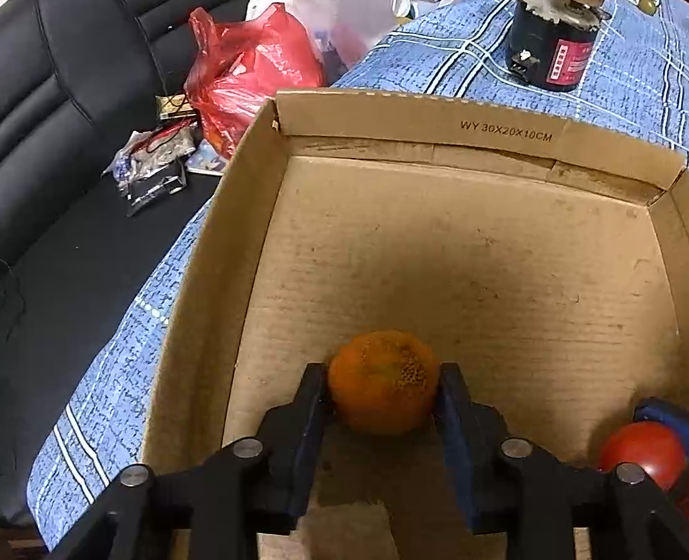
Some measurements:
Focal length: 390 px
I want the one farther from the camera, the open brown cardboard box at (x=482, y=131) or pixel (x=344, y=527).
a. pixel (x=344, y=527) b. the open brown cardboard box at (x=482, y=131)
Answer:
b.
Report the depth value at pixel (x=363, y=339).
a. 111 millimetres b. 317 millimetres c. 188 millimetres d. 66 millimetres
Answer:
a.
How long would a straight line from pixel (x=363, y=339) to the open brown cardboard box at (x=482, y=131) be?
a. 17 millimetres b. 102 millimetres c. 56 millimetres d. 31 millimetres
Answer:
b.
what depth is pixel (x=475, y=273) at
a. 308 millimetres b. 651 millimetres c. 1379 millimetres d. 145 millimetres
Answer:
d.
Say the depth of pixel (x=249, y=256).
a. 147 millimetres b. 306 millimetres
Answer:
a.
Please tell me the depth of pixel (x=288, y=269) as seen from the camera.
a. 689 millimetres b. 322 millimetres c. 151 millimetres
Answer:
c.
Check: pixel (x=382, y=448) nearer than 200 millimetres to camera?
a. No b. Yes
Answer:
b.
